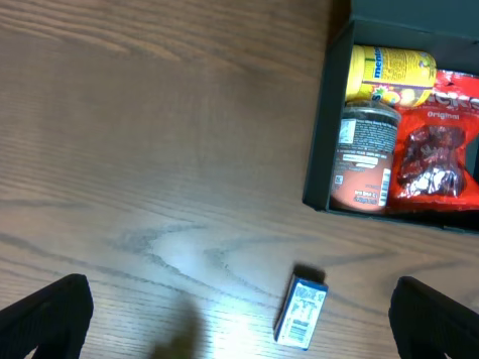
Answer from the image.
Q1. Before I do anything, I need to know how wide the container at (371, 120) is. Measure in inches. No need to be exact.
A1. 2

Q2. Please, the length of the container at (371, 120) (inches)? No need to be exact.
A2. 4

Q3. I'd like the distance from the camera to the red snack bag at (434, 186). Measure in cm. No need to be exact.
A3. 34

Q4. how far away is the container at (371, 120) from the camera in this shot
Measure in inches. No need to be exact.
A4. 12

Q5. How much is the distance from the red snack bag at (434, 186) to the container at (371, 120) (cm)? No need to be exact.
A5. 10

